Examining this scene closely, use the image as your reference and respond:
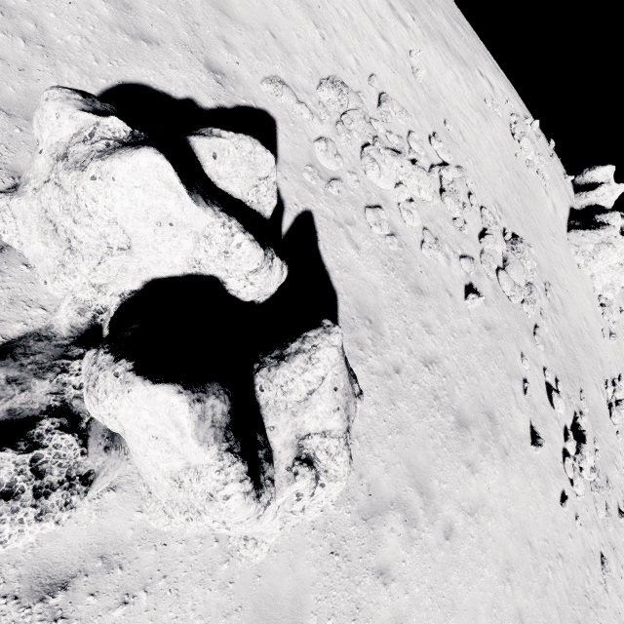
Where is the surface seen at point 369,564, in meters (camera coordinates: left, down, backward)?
(-1.13, 4.97, -6.16)

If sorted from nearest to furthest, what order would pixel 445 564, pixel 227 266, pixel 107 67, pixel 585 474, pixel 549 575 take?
1. pixel 227 266
2. pixel 107 67
3. pixel 445 564
4. pixel 549 575
5. pixel 585 474

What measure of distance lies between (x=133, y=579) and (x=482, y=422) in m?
9.81

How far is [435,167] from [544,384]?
1046 centimetres

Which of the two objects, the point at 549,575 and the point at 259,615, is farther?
the point at 549,575

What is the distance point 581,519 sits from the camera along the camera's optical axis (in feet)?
42.6

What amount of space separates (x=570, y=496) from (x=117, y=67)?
20.0 metres

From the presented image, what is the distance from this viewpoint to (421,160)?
1190 centimetres

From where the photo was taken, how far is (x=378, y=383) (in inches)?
300

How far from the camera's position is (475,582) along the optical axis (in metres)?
7.92

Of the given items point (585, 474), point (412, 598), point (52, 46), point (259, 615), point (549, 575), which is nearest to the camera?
point (259, 615)

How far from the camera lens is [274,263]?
4.50 meters

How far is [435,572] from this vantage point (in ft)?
23.5

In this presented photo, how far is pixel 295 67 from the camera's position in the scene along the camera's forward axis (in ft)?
30.0

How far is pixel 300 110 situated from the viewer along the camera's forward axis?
8516 mm

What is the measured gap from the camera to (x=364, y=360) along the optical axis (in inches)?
297

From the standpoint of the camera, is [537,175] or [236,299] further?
[537,175]

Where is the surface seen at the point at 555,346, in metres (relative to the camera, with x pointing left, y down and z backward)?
(-12.07, 1.72, -15.48)

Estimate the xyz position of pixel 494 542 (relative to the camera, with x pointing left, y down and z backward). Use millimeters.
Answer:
(-5182, 6536, -8844)

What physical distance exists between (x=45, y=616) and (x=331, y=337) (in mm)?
4385

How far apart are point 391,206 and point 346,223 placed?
2.44 metres

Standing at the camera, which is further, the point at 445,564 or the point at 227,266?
the point at 445,564

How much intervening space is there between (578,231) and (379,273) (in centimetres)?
2029
